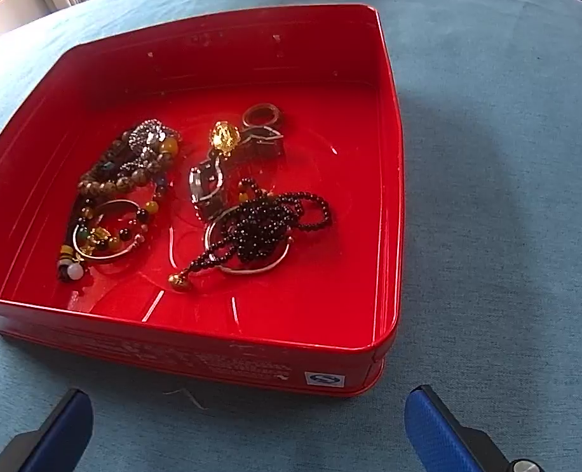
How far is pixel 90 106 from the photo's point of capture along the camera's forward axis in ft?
0.99

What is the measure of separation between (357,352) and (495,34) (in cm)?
37.1

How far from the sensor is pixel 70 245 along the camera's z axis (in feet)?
0.74

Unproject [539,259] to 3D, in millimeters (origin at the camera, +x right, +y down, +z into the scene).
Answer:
(141, 9, 189)

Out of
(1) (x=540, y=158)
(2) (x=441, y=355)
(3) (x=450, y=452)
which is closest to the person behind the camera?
(3) (x=450, y=452)

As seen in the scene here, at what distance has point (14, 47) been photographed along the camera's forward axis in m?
0.52

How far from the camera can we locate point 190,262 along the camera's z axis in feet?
0.69

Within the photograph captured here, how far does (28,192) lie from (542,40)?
50.3 cm

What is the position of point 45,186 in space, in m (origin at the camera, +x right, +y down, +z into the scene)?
(-0.187, -0.043, 0.258)

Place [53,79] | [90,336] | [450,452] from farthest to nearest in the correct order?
[53,79], [90,336], [450,452]

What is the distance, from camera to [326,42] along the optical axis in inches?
10.01

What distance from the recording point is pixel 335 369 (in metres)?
0.12

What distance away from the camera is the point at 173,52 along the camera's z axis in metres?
0.27

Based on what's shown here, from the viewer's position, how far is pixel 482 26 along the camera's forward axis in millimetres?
328

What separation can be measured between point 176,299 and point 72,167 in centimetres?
16.1

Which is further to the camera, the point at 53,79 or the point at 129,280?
the point at 53,79

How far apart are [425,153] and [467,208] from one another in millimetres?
47

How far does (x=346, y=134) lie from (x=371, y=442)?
18.8cm

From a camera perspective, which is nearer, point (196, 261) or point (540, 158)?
point (196, 261)

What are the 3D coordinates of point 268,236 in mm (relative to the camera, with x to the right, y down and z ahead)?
(-11, 0, 200)

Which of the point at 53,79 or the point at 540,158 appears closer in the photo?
the point at 540,158

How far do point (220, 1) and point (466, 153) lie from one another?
0.35 m

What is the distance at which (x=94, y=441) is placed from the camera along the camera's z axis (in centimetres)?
15.8
